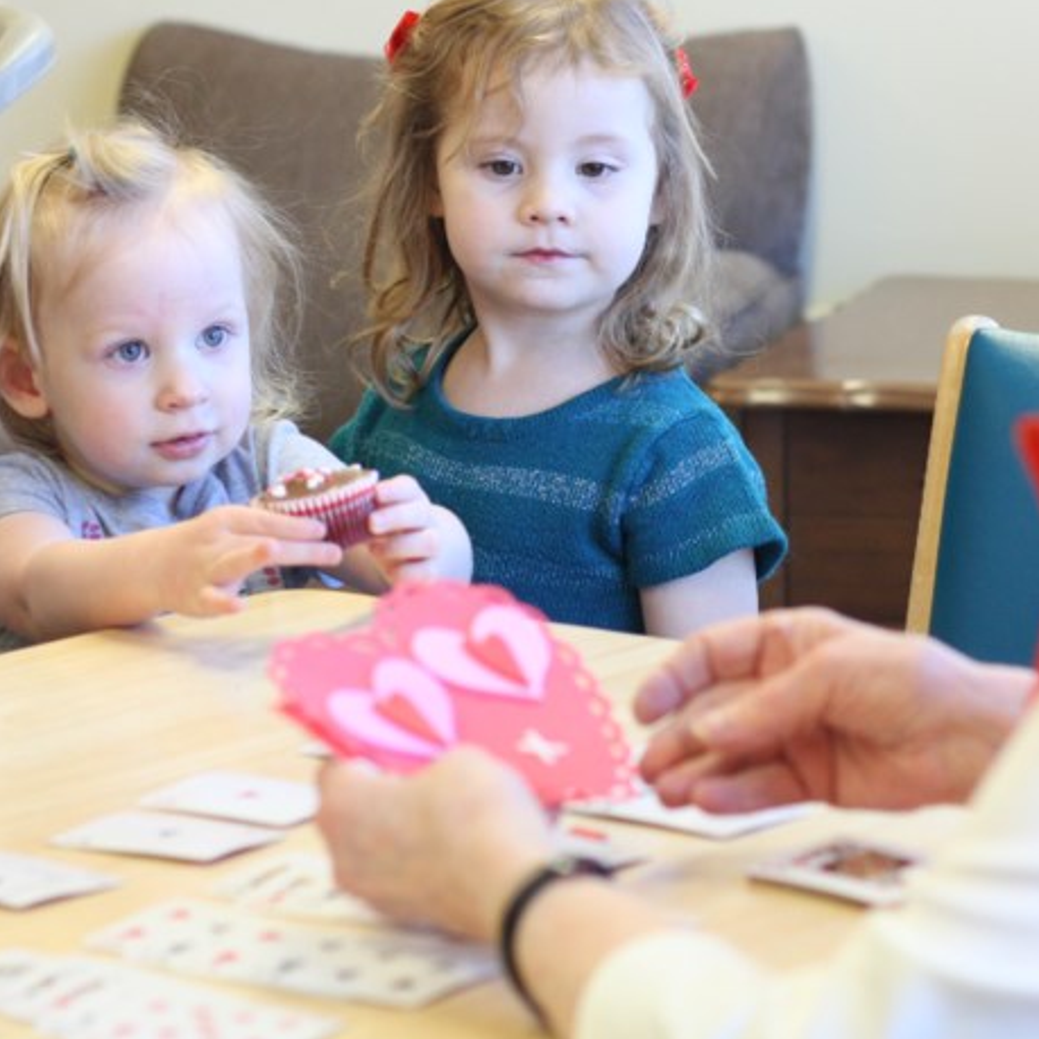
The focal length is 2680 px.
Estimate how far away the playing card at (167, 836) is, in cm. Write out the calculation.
Endpoints: (54, 842), (281, 836)
Real span ≈ 11.2 cm
Span in the image = sqrt((281 - 54)^2 + (842 - 836)^2) = 227 px
Depth = focal length * real span / span in the image = 2680 * 11.2 / 227 = 132.2 cm
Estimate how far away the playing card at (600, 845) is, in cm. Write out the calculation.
Endpoints: (554, 830), (641, 865)
Real span ≈ 4.6 cm
Span in the image = sqrt((641 - 554)^2 + (865 - 830)^2) = 94 px
Depth = focal length * real span / span in the image = 2680 * 4.6 / 94 = 131.1 cm
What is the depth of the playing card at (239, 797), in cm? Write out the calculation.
Endpoints: (143, 797), (309, 821)
Real span ≈ 8.7 cm
Span in the image = sqrt((309 - 143)^2 + (821 - 797)^2) = 168 px
Depth = focal length * real span / span in the image = 2680 * 8.7 / 168 = 138.8 cm
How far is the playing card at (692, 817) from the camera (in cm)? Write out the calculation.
Endpoints: (572, 805), (784, 824)
Real span ≈ 10.8 cm
Span in the image = sqrt((784 - 572)^2 + (824 - 805)^2) = 213 px
Depth = focal length * real span / span in the image = 2680 * 10.8 / 213 = 135.9 cm
